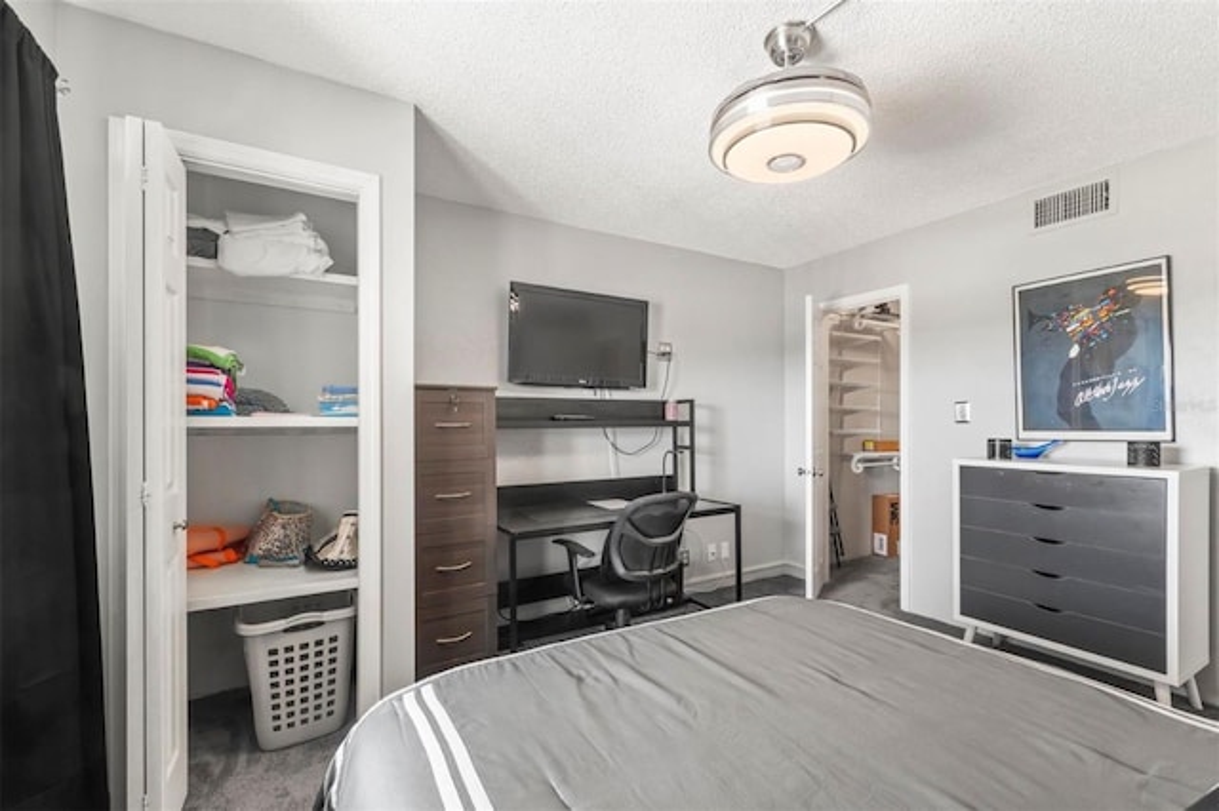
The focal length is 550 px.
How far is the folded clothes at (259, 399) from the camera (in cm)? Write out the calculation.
Endpoints: (234, 406), (288, 406)
Real size ~ 20.7 cm
Size in the image = 288 - 234 = 54 px
Distance = focal length * real size / size in the image = 550 * 20.7 / 54 = 210.8 cm
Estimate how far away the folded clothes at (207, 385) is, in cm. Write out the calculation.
Endpoints: (185, 379), (235, 387)
Real size ~ 17.0 cm
Size in the image = sqrt((235 - 185)**2 + (387 - 379)**2) = 51 px
Distance = focal length * real size / size in the image = 550 * 17.0 / 51 = 183.3 cm
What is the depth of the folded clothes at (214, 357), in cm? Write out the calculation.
Endpoints: (186, 349), (243, 366)
Real size ~ 20.5 cm
Size in the image = sqrt((243 - 186)**2 + (366 - 349)**2) = 59 px
Distance = focal length * real size / size in the image = 550 * 20.5 / 59 = 191.1 cm
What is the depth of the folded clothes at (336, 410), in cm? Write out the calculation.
Endpoints: (319, 409), (358, 409)
Real size ~ 15.1 cm
Size in the image = 358 - 319 = 39 px
Distance = focal length * real size / size in the image = 550 * 15.1 / 39 = 212.9 cm
